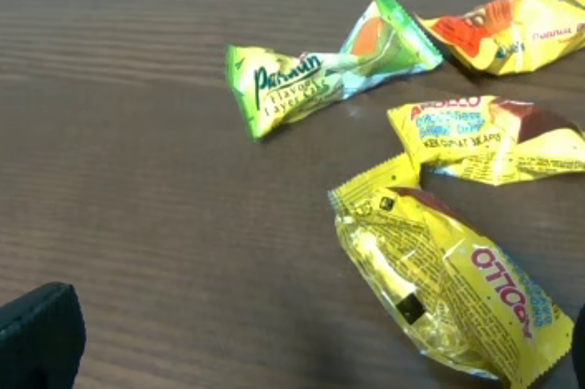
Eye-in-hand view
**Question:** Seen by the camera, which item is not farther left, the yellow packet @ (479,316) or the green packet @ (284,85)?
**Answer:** the yellow packet

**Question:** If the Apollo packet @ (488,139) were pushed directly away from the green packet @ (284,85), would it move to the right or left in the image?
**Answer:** right

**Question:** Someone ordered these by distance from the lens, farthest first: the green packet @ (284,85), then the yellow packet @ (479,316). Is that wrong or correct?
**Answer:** correct

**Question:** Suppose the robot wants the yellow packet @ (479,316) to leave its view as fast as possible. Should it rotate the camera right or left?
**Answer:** left

